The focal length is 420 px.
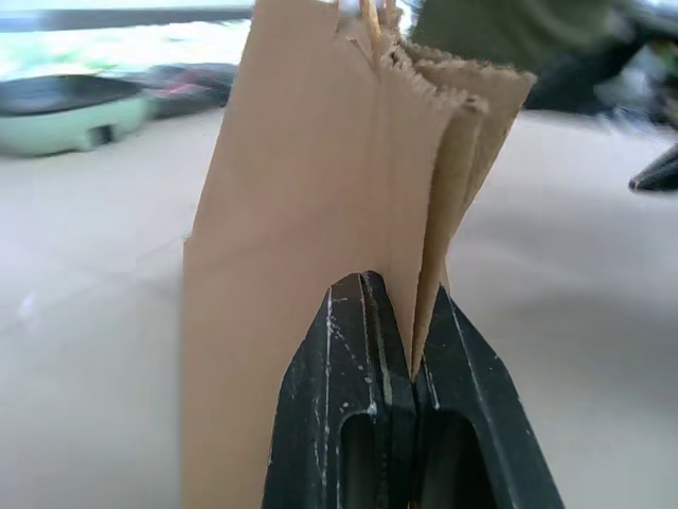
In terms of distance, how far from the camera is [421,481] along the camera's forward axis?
0.061 metres

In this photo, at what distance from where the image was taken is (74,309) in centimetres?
22.3

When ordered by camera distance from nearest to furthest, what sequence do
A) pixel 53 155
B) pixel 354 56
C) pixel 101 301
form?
1. pixel 354 56
2. pixel 101 301
3. pixel 53 155

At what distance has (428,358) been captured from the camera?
62 millimetres

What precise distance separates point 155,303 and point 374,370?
201 millimetres

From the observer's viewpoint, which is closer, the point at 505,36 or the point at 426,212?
the point at 426,212

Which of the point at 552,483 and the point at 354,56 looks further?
the point at 354,56

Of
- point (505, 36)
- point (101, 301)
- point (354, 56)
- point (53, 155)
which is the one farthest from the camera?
point (505, 36)

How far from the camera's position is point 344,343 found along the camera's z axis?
0.064 metres

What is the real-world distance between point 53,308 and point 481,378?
0.240 meters

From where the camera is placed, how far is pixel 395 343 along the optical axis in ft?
0.216

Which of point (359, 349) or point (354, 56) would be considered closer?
point (359, 349)

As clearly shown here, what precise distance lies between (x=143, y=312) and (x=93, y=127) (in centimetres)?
29.3

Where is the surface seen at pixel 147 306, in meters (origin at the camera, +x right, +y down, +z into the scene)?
(-0.105, 0.029, 0.227)

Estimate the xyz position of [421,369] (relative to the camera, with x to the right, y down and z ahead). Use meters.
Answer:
(0.012, 0.017, 0.061)

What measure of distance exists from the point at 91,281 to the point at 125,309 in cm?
3.9

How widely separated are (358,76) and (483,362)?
0.080m

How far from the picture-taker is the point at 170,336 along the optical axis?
20.7 cm

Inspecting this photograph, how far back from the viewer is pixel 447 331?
66 mm

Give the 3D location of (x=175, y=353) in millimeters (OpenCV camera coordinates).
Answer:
(-78, 48, 198)

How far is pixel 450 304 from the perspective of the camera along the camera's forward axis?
7.0 cm

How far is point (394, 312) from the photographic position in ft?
0.234
